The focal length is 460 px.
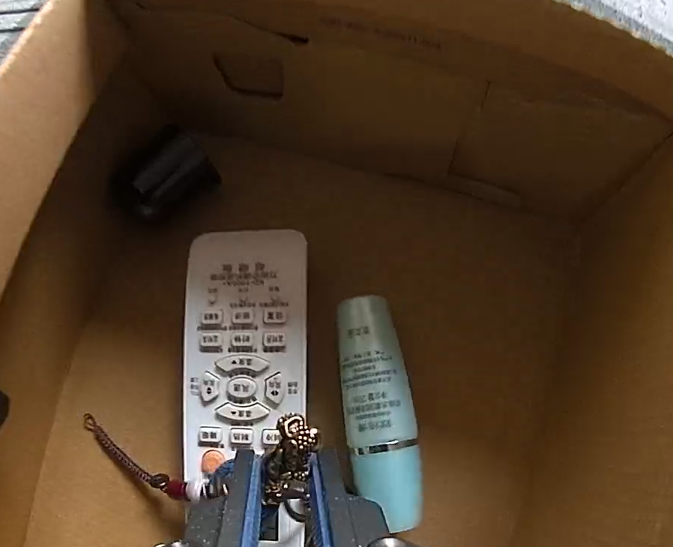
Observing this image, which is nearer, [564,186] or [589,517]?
[589,517]

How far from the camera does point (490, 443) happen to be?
0.171 meters

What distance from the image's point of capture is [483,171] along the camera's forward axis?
0.188 metres

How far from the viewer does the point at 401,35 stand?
0.136 metres

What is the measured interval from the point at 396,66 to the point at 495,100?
0.119 ft

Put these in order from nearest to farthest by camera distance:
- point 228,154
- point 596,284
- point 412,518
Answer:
1. point 412,518
2. point 596,284
3. point 228,154

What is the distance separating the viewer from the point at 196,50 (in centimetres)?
16.5

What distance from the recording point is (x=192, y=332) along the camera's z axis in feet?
0.542

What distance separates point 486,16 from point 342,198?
0.105 m

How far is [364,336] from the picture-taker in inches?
6.49

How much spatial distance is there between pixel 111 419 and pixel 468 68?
0.640 ft

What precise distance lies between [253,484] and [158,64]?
169mm

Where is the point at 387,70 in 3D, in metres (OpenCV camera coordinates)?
(0.019, -0.072, 0.153)

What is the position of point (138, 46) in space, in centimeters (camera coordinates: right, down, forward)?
(-7.8, -9.8, 16.4)

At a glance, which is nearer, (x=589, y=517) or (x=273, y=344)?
(x=589, y=517)

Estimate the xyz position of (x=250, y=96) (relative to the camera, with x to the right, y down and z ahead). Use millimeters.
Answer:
(-35, -77, 186)

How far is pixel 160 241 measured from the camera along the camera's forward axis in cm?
19.7

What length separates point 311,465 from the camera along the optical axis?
0.380ft

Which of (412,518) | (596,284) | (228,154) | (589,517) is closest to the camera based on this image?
(589,517)

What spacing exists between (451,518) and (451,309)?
85 mm

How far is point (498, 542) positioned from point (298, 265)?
0.139 meters

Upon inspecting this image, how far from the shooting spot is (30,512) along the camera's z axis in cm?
16.0

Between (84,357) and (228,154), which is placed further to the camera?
(228,154)
